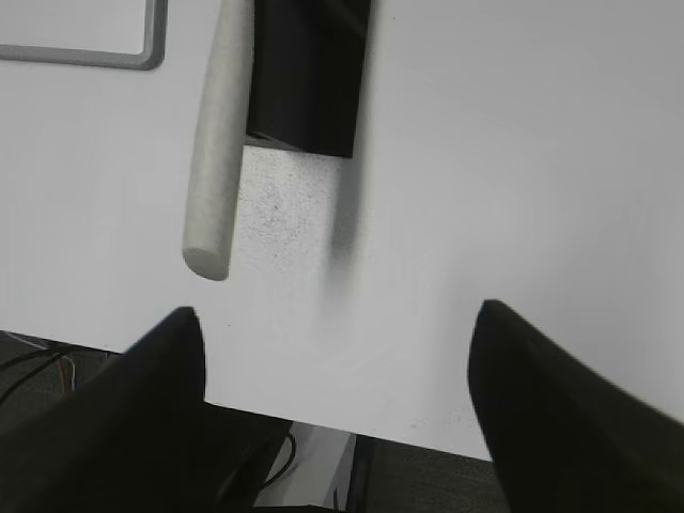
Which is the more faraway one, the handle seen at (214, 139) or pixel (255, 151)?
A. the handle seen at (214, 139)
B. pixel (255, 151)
B
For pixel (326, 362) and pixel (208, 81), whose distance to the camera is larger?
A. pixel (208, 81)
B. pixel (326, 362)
B
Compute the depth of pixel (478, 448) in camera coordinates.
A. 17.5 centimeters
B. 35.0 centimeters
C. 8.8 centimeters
B
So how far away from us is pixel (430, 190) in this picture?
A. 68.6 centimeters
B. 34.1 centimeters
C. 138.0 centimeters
B
